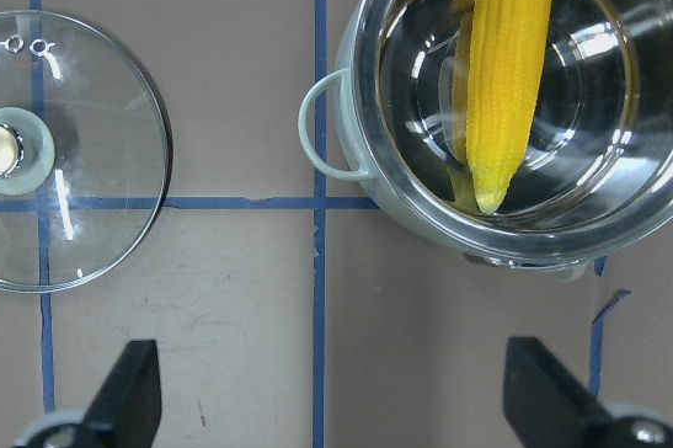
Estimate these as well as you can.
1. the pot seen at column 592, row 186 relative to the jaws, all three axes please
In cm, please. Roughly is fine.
right by 20 centimeters, up by 1 centimeter, forward by 26 centimeters
